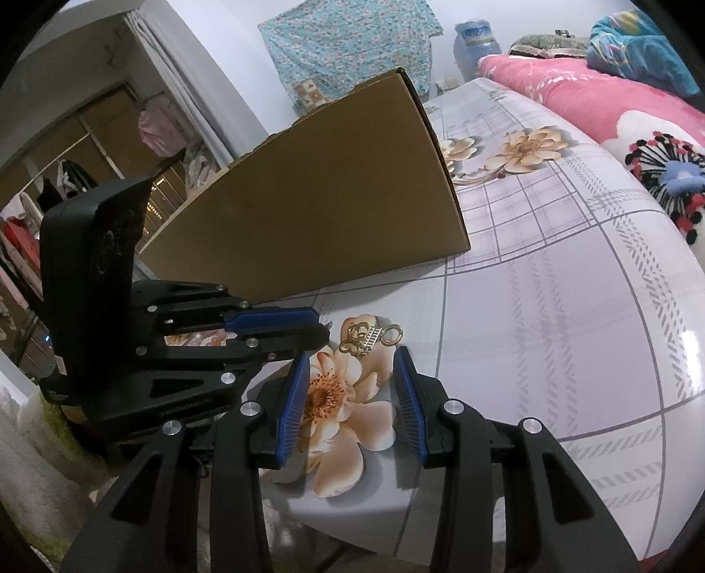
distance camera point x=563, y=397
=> 7 centimeters
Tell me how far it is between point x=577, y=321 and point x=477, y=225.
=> 10 centimeters
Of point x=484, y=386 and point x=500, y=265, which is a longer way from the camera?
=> Point x=500, y=265
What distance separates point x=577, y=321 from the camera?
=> 8 centimeters
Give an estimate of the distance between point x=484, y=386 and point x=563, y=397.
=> 4 centimeters
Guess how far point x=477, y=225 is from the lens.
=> 17 centimeters
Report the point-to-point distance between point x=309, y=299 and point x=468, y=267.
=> 12 centimeters
